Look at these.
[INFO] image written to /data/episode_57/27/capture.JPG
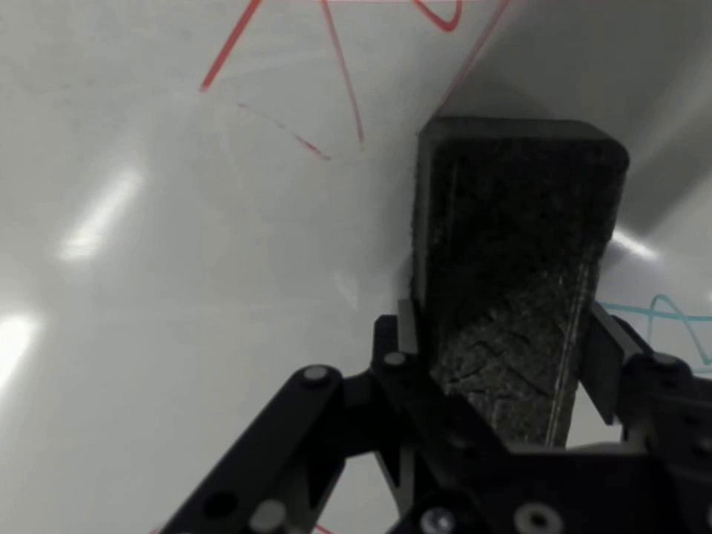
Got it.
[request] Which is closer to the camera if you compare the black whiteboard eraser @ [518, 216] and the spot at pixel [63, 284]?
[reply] That's the black whiteboard eraser @ [518, 216].
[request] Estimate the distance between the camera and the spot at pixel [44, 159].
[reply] Close to 13.5 cm.
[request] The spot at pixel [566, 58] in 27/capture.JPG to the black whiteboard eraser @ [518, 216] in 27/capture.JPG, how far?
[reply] I'd say 5.2 cm.
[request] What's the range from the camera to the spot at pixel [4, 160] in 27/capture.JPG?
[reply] Looks like 13.4 cm.
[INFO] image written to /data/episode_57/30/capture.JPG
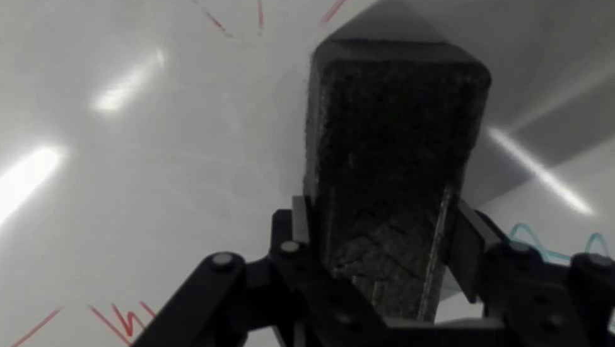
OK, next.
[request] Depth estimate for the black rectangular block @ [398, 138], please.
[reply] Approximately 12.7 cm.
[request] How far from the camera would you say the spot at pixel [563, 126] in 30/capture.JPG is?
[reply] The camera is 15.4 cm from the spot at pixel [563, 126] in 30/capture.JPG.
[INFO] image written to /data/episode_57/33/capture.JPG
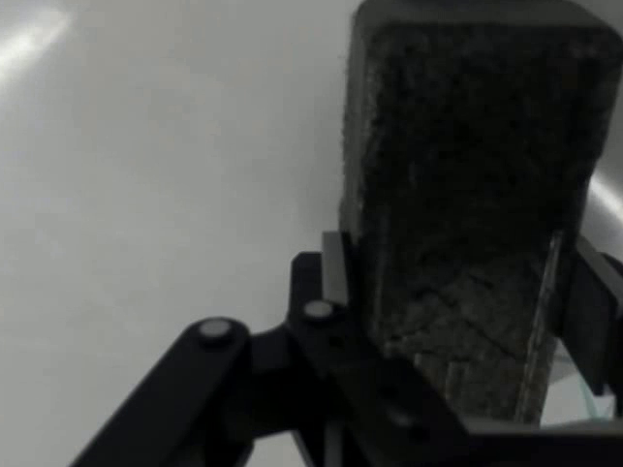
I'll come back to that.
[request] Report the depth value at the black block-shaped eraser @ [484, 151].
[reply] Looks like 12.6 cm.
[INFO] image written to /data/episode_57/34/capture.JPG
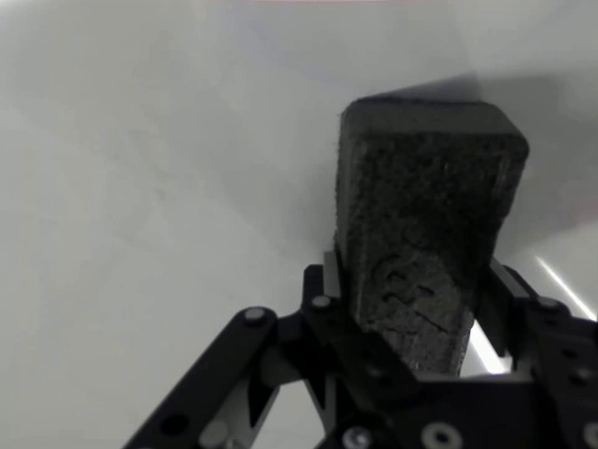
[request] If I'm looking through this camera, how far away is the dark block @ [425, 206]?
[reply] That's 15.3 cm.
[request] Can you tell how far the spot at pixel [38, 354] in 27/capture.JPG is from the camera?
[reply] It's 15.8 cm away.
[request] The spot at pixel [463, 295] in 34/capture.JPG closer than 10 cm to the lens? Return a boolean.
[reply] False
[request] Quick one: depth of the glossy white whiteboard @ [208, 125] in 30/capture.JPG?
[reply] Approximately 15.5 cm.
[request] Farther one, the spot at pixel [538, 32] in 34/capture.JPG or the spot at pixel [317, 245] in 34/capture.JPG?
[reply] That's the spot at pixel [317, 245] in 34/capture.JPG.
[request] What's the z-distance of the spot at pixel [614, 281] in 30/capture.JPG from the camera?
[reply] 11.1 cm, roughly.
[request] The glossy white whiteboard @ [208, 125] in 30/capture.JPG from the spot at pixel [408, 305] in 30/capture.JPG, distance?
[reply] 9.5 cm
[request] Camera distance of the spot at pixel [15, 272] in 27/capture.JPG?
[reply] 14.6 cm, roughly.
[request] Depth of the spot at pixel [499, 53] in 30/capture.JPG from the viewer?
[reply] It's about 14.4 cm away.
